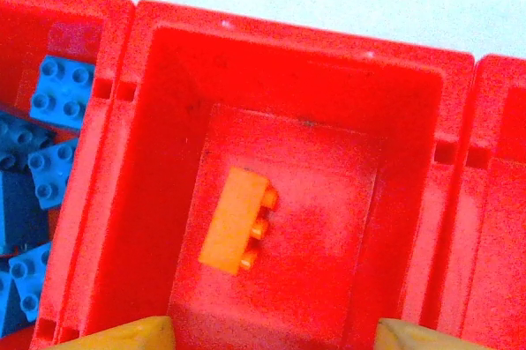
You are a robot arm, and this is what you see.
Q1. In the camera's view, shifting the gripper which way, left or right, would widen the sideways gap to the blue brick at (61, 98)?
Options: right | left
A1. right

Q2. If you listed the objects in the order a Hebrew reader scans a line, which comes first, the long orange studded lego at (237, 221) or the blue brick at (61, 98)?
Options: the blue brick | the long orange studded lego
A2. the long orange studded lego

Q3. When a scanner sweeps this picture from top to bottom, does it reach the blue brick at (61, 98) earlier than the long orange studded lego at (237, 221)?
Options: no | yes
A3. yes

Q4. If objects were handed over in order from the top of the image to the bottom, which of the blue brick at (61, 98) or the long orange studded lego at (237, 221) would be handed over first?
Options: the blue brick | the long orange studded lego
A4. the blue brick

